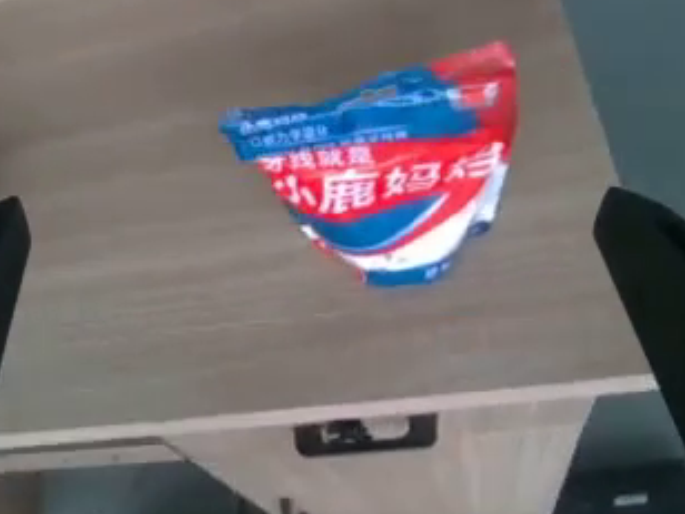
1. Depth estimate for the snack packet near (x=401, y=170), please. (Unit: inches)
15.7
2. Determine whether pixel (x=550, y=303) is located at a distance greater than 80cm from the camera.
No.
